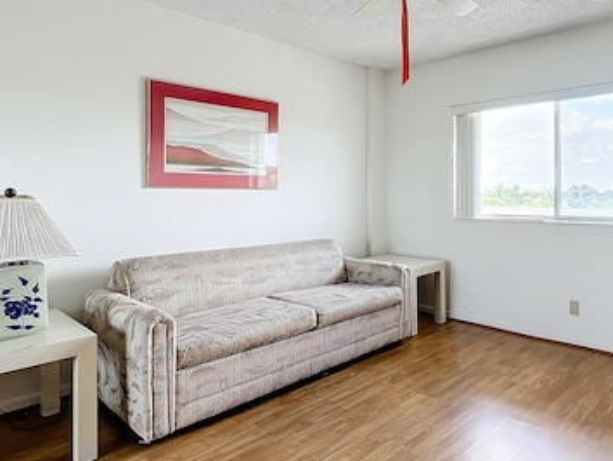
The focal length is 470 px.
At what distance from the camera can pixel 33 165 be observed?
2950 millimetres

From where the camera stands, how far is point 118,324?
2.54 meters

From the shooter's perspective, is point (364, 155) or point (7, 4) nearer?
point (7, 4)

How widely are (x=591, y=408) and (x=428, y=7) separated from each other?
263cm

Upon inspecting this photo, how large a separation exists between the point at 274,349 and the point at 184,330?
0.50 metres

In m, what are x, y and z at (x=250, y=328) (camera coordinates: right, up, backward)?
(-0.28, -0.53, -2.75)

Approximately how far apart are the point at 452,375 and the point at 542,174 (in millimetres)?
1780

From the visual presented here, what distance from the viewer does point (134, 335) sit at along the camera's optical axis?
243cm

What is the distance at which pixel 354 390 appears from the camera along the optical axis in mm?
2887

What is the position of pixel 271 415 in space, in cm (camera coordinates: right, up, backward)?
(-16, -99, -269)

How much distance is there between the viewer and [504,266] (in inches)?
148

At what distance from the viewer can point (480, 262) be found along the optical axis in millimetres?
3949

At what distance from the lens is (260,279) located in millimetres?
3506

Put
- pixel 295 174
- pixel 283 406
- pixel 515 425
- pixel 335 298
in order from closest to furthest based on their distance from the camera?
pixel 515 425, pixel 283 406, pixel 335 298, pixel 295 174

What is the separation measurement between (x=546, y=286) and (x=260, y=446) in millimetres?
2456

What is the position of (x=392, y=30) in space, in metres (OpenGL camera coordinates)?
(0.67, 1.54, -3.40)

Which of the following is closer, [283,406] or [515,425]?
[515,425]

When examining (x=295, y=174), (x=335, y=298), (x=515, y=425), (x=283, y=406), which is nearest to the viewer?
(x=515, y=425)

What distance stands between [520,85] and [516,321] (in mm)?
1962

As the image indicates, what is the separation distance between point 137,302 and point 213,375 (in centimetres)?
57

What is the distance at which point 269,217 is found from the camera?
3.98 m

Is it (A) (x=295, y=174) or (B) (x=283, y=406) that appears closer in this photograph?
(B) (x=283, y=406)

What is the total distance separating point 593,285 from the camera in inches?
126
